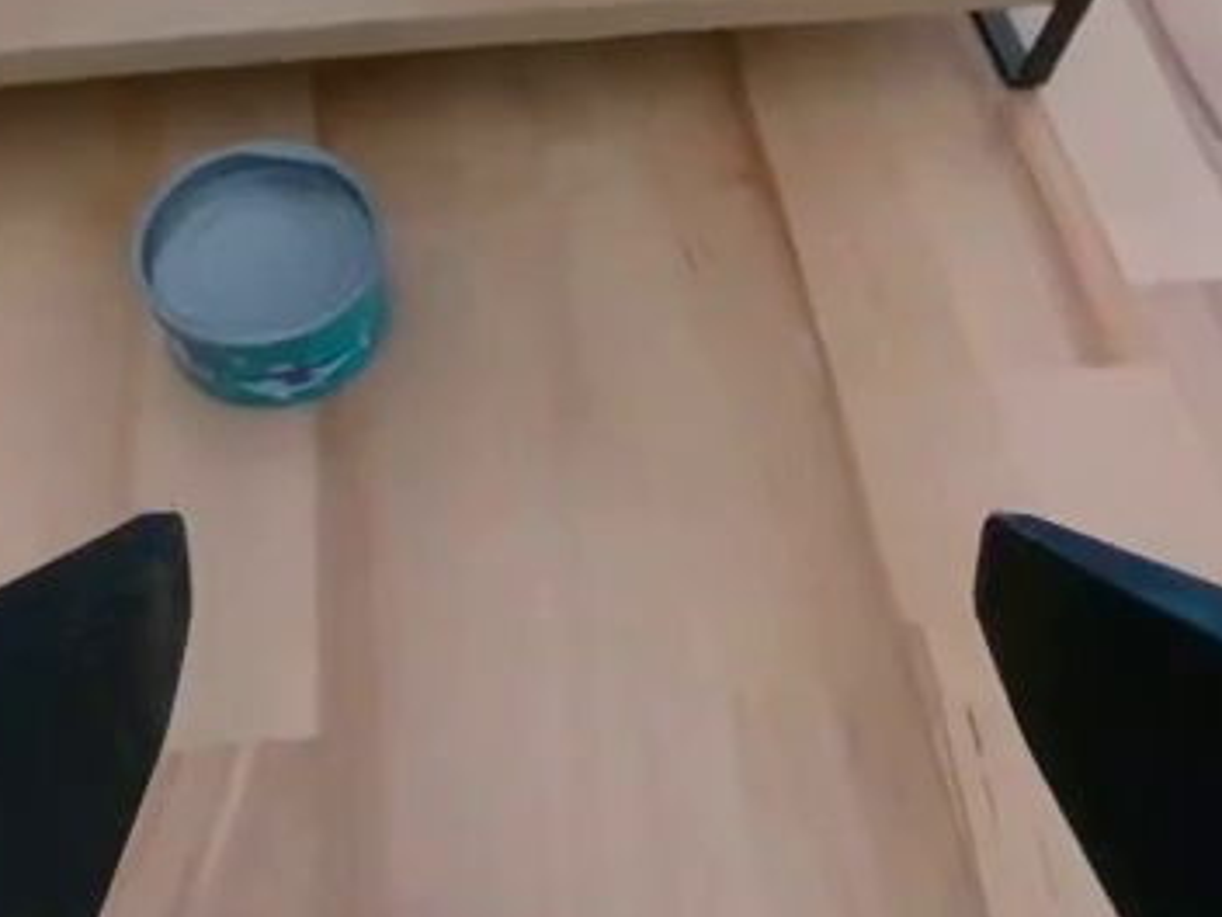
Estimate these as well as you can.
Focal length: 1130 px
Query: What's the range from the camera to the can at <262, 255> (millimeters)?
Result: ~291 millimeters
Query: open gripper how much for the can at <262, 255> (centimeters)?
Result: ~6.0 centimeters
